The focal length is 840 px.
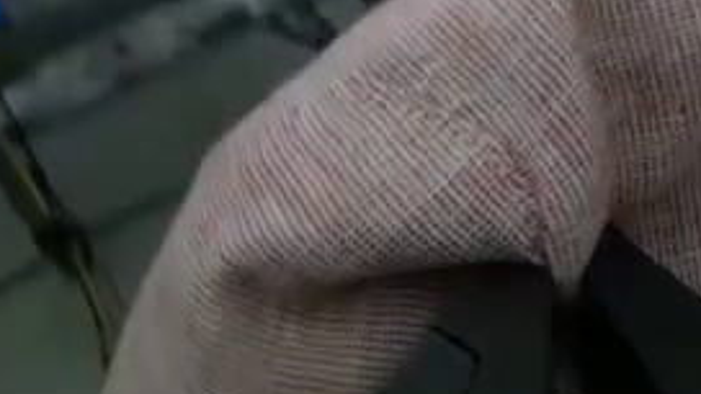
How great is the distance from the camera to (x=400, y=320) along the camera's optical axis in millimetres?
90

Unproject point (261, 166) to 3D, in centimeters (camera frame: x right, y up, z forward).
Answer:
(-0.9, 0.4, 9.5)

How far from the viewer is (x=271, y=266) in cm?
9.1

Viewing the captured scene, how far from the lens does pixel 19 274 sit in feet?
8.461

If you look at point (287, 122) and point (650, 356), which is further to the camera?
point (287, 122)

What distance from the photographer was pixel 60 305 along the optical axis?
2.371 meters

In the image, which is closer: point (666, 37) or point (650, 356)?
point (650, 356)

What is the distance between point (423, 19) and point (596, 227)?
0.098 ft

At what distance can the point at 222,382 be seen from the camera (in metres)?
0.099

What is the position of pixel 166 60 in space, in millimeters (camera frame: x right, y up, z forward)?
(-540, 416, 2583)

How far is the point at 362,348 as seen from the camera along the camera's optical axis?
3.62 inches

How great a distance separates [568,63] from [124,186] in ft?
8.715

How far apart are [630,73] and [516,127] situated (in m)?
0.018

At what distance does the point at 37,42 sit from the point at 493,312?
7.017ft

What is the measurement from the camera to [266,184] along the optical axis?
0.306ft

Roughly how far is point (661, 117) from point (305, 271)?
4.5 centimetres

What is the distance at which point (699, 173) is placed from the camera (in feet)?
0.331

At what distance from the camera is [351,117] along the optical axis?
0.299ft

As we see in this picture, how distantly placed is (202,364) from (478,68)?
0.151 ft

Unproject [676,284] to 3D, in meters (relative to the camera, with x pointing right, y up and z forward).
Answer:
(0.033, -0.009, 0.081)
